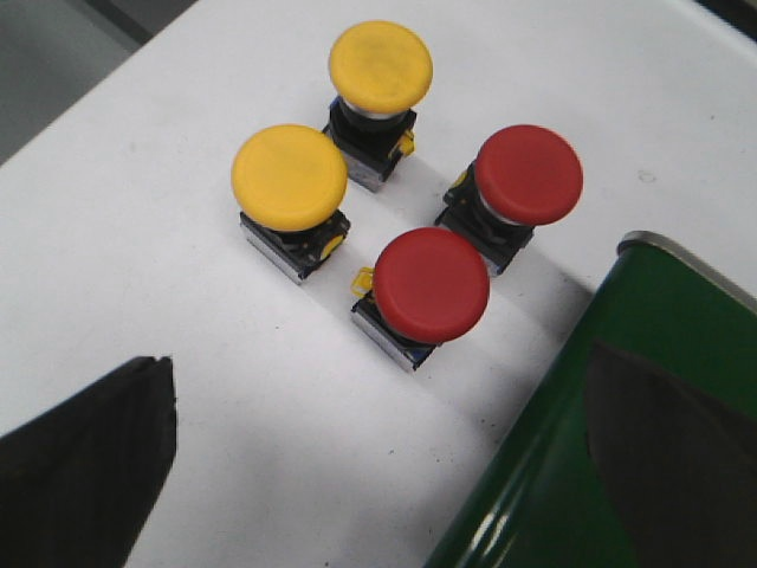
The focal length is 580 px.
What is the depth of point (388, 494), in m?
0.233
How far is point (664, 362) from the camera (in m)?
0.191
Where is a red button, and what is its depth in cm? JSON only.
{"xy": [429, 277], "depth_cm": 18.4}
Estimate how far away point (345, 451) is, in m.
0.235
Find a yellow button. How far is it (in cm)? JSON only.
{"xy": [290, 168], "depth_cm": 19.0}
